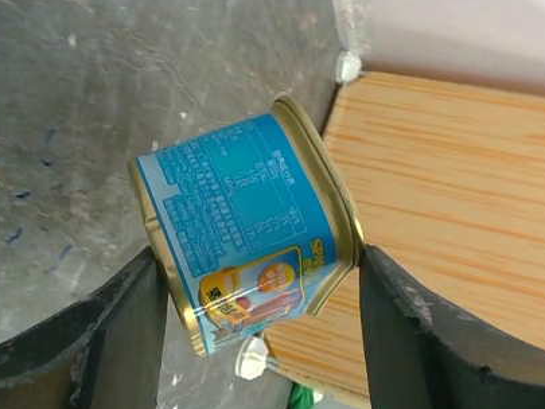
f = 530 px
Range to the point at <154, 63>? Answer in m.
0.222 meters.
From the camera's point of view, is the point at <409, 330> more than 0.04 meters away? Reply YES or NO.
YES.
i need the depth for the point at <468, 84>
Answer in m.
0.532 meters.
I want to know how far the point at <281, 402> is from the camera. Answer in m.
0.674 meters.
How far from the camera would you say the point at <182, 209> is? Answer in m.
0.140 meters.
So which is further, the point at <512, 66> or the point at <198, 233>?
The point at <512, 66>.
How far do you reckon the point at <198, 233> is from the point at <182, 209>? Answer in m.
0.008 meters.
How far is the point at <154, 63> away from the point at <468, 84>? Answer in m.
0.404 meters.
